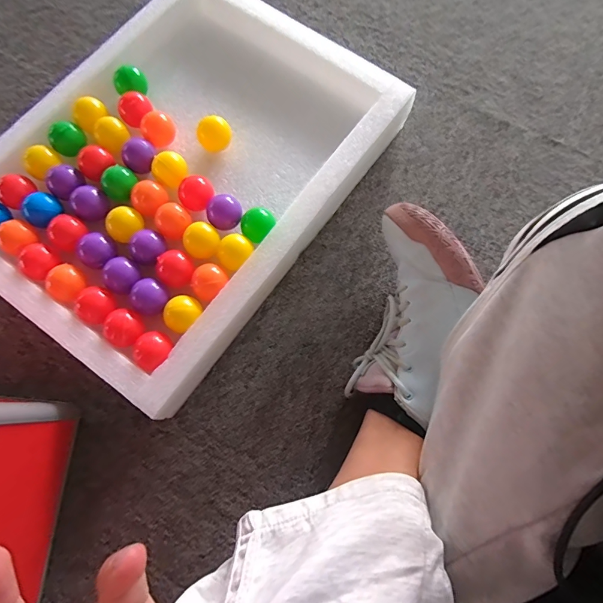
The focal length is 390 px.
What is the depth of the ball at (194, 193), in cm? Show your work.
Edge pixels: (177, 193), (214, 193)
Actual size ≈ 4.0 cm
Size in the image = 214 − 177 = 37 px
Depth = focal length × actual size / size in the image = 390 × 4.0 / 37 = 42.2 cm
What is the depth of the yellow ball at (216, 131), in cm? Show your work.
Edge pixels: (214, 114), (214, 153)
Actual size ≈ 4.3 cm
Size in the image = 153 − 114 = 39 px
Depth = focal length × actual size / size in the image = 390 × 4.3 / 39 = 43.0 cm
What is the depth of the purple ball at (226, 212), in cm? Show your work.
Edge pixels: (224, 193), (224, 230)
Actual size ≈ 3.9 cm
Size in the image = 230 − 193 = 37 px
Depth = focal length × actual size / size in the image = 390 × 3.9 / 37 = 41.1 cm
